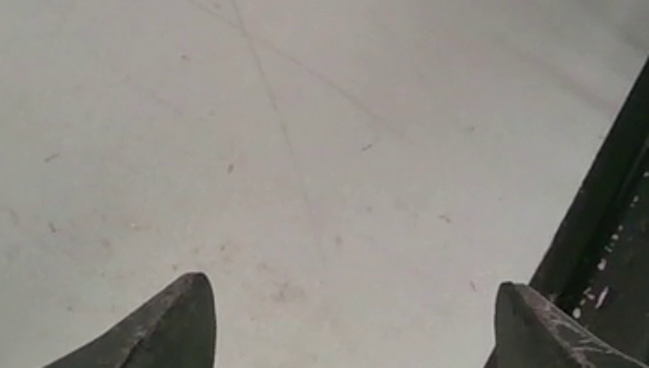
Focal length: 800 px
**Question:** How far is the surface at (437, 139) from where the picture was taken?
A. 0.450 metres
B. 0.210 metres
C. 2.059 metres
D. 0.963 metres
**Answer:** A

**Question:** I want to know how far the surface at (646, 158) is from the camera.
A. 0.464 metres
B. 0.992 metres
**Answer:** A

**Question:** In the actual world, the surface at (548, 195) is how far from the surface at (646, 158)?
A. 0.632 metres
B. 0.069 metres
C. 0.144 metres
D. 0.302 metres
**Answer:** B

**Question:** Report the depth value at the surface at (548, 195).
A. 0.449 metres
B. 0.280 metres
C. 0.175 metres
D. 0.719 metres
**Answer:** A

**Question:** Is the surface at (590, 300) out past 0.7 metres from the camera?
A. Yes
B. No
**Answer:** B

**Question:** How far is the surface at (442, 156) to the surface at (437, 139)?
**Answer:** 0.010 metres

